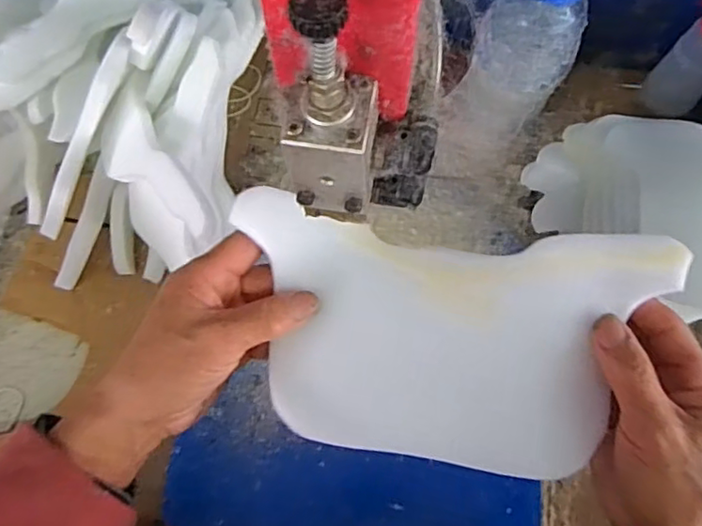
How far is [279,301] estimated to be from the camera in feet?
1.125

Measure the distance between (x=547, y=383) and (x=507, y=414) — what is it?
0.090 ft

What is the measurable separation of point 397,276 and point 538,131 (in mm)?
317

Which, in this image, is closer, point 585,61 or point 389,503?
point 389,503

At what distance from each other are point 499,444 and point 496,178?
312 millimetres

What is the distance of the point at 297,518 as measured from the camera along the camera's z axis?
0.487m

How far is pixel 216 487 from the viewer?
1.594ft

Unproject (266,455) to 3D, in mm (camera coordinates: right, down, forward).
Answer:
(-70, 158, 498)

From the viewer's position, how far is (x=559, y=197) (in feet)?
1.701

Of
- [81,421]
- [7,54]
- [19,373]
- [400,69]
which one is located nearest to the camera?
[400,69]

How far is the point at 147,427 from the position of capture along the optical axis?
0.324 m

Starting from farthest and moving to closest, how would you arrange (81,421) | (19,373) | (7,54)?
(19,373) > (7,54) > (81,421)

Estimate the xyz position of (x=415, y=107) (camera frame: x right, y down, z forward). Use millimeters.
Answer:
(29, -70, 274)

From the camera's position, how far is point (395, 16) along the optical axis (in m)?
0.212

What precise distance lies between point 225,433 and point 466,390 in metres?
0.245

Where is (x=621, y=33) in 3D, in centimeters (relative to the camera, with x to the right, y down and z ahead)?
(25.6, -21.7, 57.2)

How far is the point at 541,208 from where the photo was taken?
20.68 inches

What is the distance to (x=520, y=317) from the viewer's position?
0.337m

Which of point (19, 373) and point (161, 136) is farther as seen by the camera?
point (19, 373)

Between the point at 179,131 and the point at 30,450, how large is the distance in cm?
27.3

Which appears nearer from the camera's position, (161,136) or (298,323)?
(298,323)

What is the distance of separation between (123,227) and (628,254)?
41.2 centimetres

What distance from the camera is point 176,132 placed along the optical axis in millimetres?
489
